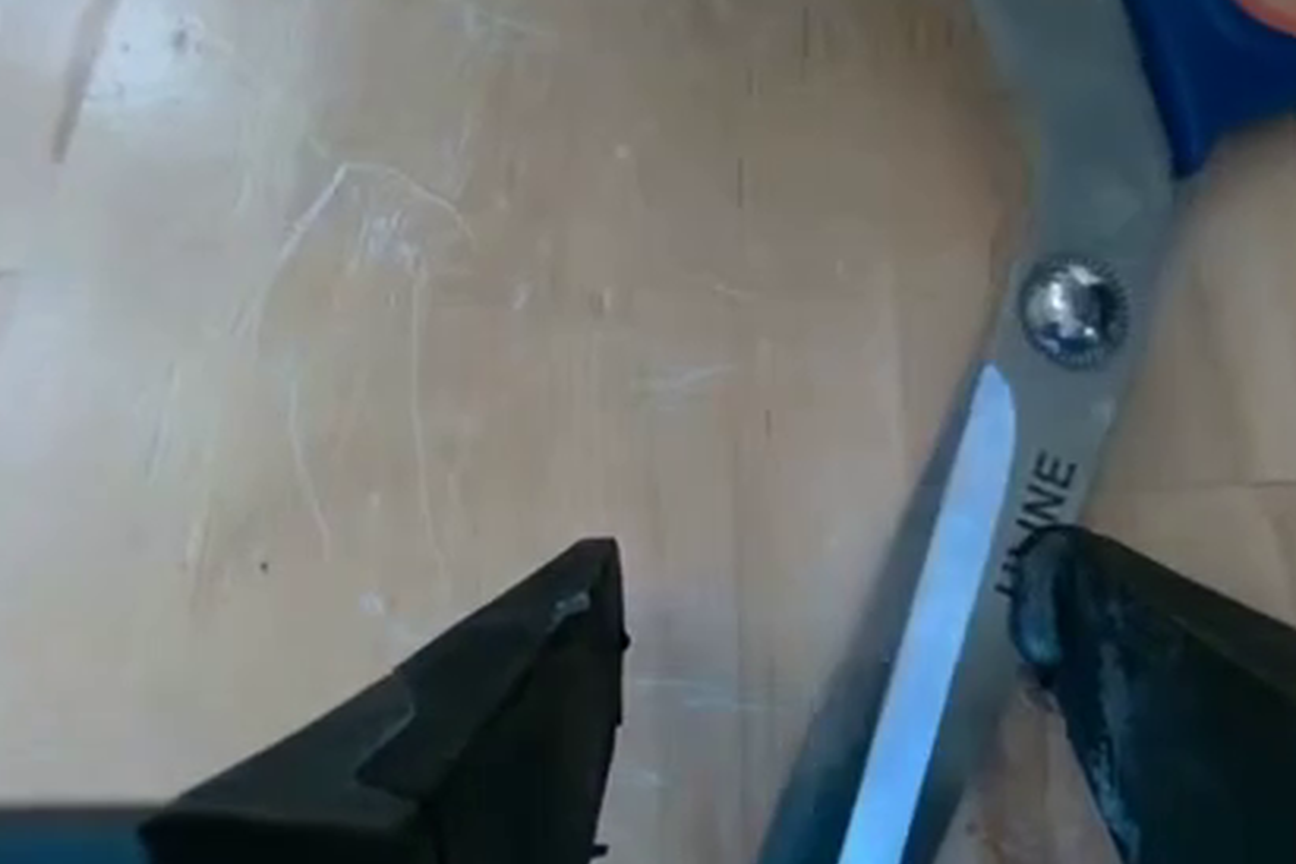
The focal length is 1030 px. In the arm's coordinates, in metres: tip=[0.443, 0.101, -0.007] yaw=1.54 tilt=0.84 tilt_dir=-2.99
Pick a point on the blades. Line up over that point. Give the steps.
Blades: pixel (972, 581)
Spot straight below the gripper: (831, 588)
Gap right in the image ≈ 0.014 m
Gap up in the image ≈ -0.003 m
Image right, in the arm's axes = (cos(yaw), sin(yaw)) = (cos(1.54), sin(1.54)) = (0.031, 1.000)
Image up, in the arm's axes = (-sin(yaw), cos(yaw)) = (-1.000, 0.031)
Move = gap right · image right + gap up · image up = 0.014 · (0.031, 1.000) + (-0.003) · (-1.000, 0.031) = (0.003, 0.014) m
Goal = tip + move = (0.443, 0.101) + (0.003, 0.014) = (0.446, 0.115) m
Length of the move = √(0.003² + 0.014²) = 0.014 m
Already lined up (within 0.02 m)? 0.014 < 0.02, so yes
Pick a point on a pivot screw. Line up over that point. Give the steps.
Pivot screw: pixel (1073, 313)
Spot straight below the gripper: (831, 588)
Gap right in the image ≈ 0.026 m
Gap up in the image ≈ 0.022 m
Image right, in the arm's axes = (cos(yaw), sin(yaw)) = (cos(1.54), sin(1.54)) = (0.031, 1.000)
Image up, in the arm's axes = (-sin(yaw), cos(yaw)) = (-1.000, 0.031)
Move = gap right · image right + gap up · image up = 0.026 · (0.031, 1.000) + 0.022 · (-1.000, 0.031) = (-0.021, 0.027) m
Goal = tip + move = (0.443, 0.101) + (-0.021, 0.027) = (0.422, 0.128) m
Length of the move = √((-0.021)² + 0.027²) = 0.034 m
Already lined up (within 0.02 m)? 0.034 ≥ 0.02, so no
